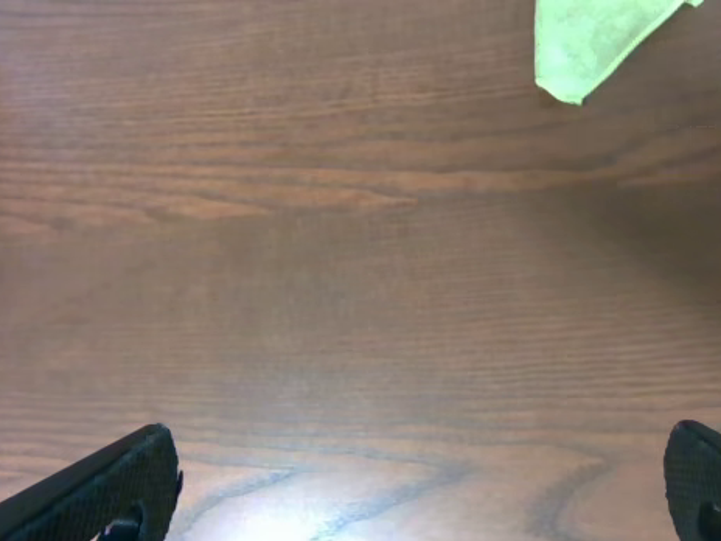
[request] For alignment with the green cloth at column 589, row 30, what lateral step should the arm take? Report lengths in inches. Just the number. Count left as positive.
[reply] -4.9
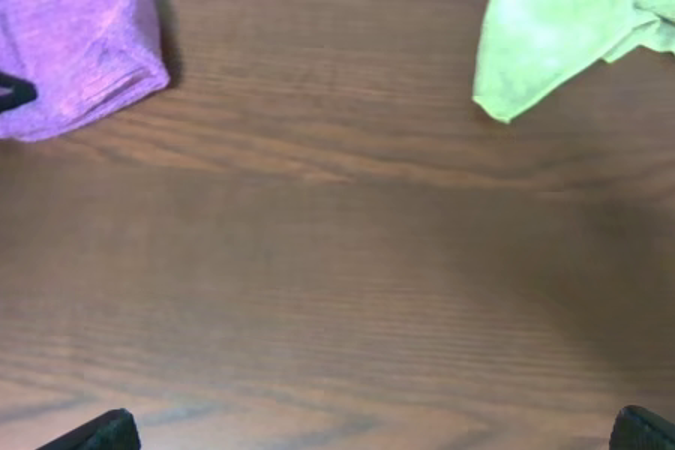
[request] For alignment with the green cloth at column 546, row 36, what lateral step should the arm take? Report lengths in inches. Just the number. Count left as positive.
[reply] -5.9
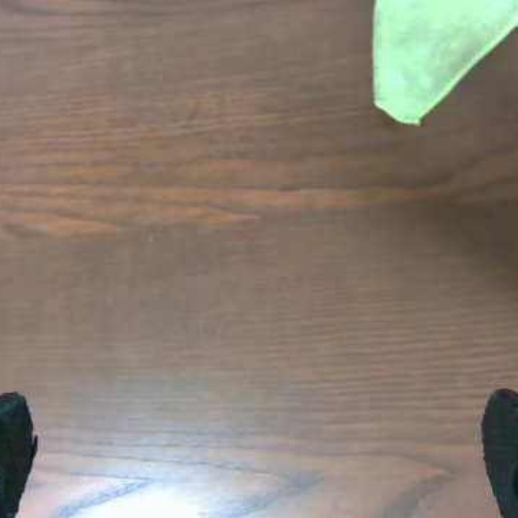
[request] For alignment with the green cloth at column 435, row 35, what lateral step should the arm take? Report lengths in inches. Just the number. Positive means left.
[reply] -5.5
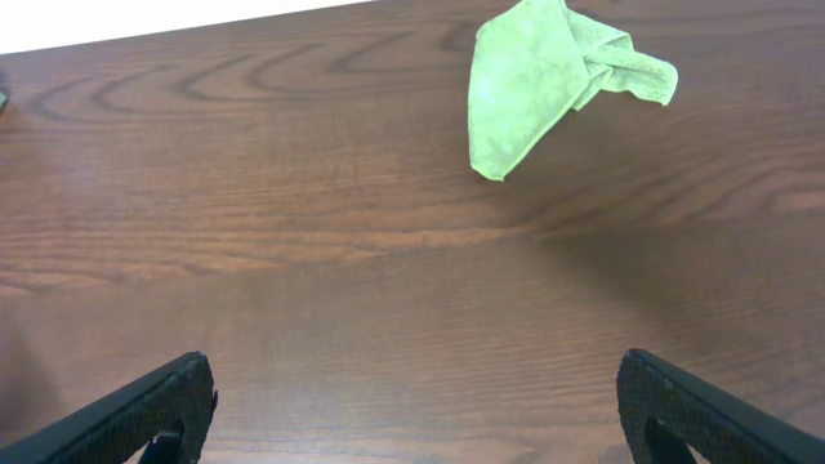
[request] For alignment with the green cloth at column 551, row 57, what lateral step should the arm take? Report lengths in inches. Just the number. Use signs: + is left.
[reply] -5.6
